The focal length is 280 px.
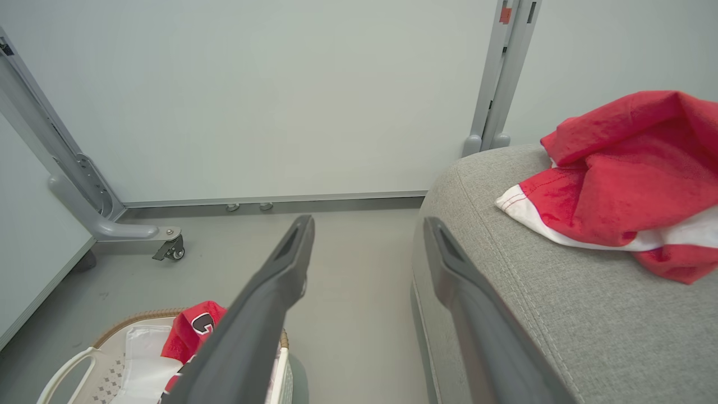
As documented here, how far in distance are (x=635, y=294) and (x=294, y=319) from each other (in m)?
0.524

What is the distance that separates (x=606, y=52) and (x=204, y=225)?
1.053 m

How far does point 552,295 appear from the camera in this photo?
212 millimetres

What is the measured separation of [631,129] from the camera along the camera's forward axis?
209mm

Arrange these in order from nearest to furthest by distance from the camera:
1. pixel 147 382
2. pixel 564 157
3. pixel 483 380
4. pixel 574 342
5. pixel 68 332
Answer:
1. pixel 483 380
2. pixel 574 342
3. pixel 564 157
4. pixel 147 382
5. pixel 68 332

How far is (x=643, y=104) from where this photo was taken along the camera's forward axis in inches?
7.65

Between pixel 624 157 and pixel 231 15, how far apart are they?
0.608 metres

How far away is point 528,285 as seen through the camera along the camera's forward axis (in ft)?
0.747

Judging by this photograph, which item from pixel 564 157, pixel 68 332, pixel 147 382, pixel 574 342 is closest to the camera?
pixel 574 342

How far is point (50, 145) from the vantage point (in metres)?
0.585

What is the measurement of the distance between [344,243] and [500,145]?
0.454 m

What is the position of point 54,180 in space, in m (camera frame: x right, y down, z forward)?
(-0.643, -0.044, 0.549)

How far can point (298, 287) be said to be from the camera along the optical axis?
0.087 m

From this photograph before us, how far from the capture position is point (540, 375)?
5.3cm

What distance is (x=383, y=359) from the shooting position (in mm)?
493

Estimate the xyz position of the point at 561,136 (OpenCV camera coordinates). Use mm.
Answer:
(200, -64, 266)

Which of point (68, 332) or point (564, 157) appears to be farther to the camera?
point (68, 332)

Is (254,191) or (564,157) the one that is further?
(254,191)

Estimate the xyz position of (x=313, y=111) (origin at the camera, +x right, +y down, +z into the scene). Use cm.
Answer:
(-10.0, -19.8, 60.8)

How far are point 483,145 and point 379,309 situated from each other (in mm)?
455

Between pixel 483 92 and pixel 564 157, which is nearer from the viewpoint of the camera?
pixel 564 157

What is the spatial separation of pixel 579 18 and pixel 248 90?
667 mm

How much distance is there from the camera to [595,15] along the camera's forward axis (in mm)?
495
